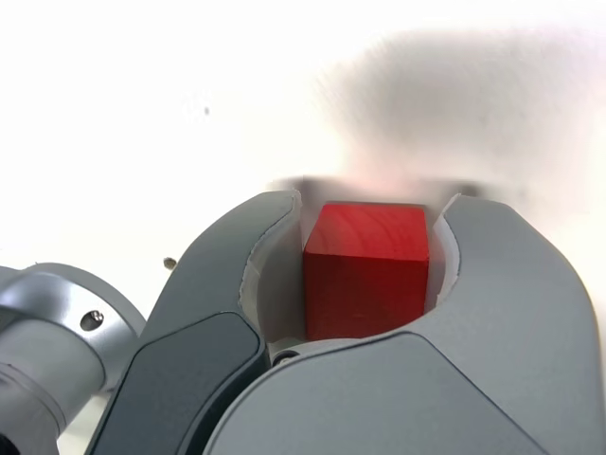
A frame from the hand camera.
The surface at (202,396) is 11 cm above the work surface.
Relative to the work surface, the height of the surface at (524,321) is 9 cm.
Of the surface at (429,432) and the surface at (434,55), the surface at (434,55) is lower.
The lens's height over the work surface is 14 cm.
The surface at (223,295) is 9 cm above the work surface.
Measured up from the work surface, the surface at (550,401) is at 11 cm.
